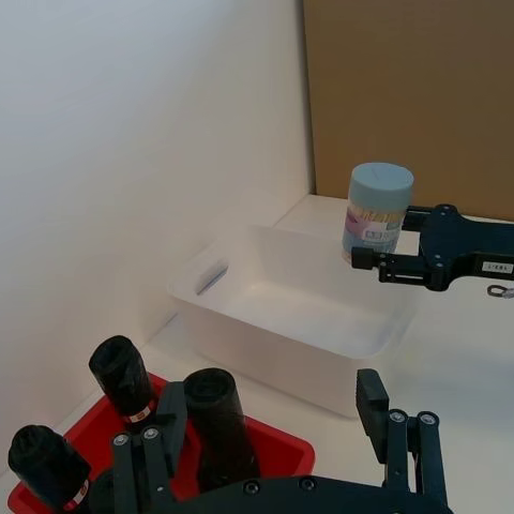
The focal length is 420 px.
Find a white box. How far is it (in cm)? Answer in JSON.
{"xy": [274, 305], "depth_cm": 66.8}
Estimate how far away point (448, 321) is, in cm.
59.1
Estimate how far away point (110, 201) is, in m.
0.541
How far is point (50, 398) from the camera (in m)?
0.519
